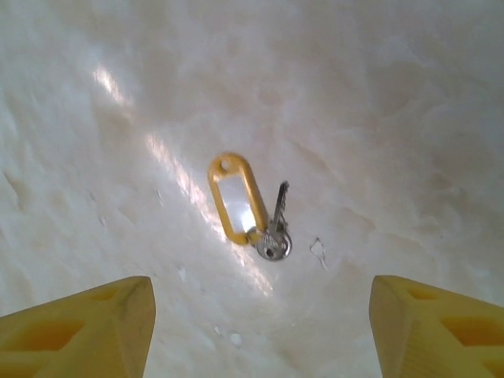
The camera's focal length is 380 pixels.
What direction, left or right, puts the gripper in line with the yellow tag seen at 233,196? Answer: left
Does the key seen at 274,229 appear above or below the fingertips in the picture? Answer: above
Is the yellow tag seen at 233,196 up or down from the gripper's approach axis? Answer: down
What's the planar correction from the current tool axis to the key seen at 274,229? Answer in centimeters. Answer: right 1 centimeter; down 5 centimeters
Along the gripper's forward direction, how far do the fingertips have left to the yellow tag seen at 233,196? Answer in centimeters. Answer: about 10 centimeters
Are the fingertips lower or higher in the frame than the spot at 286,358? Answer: higher
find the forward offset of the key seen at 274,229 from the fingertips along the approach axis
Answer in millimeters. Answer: about 90 millimeters
